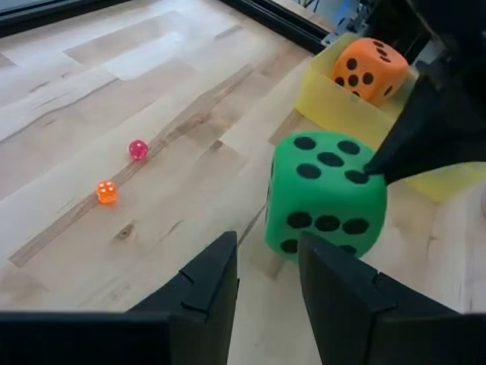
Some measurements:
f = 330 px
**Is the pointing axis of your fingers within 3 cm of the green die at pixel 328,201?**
nope

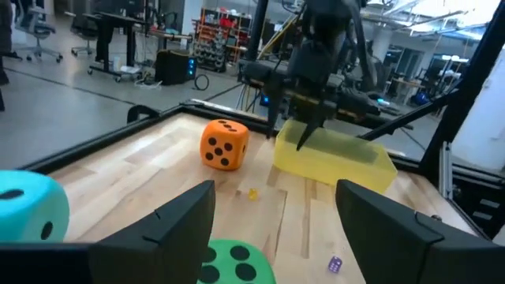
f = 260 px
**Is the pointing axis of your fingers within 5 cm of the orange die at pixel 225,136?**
nope

